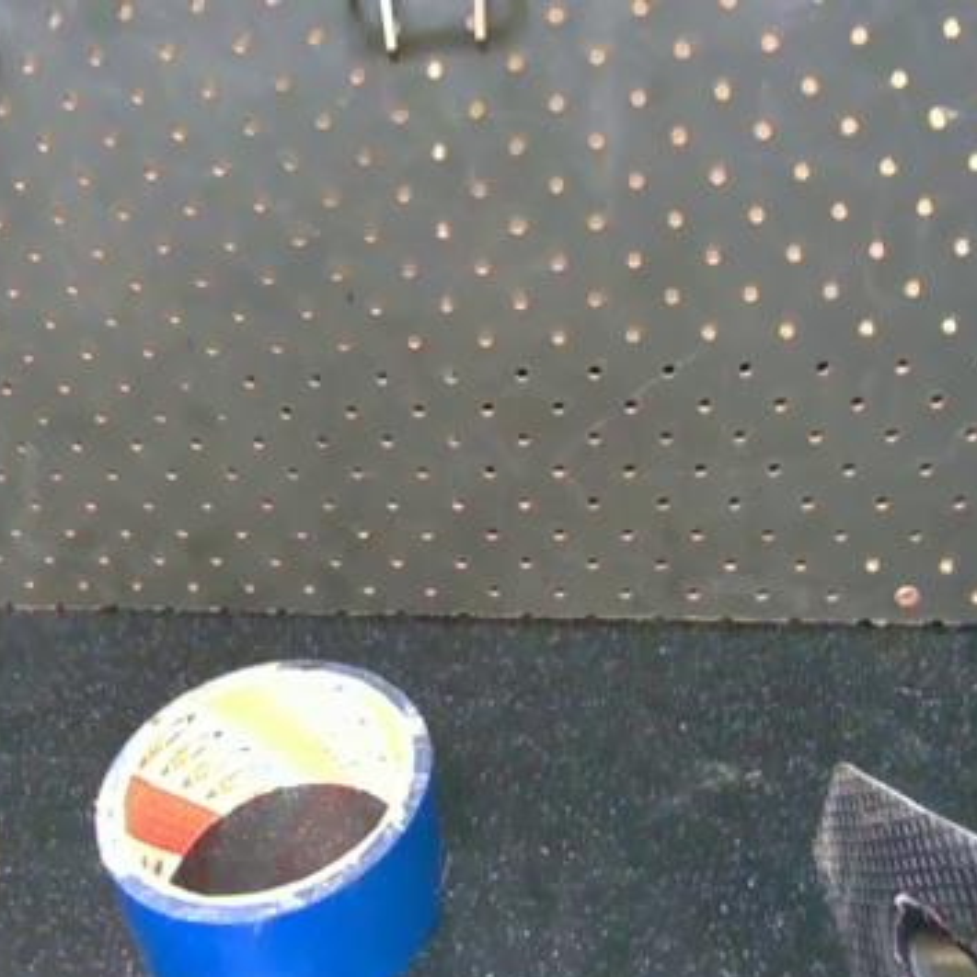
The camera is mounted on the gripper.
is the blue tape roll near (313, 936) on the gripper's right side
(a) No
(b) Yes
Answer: (a)
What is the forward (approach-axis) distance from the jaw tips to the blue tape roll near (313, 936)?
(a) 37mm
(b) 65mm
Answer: (b)
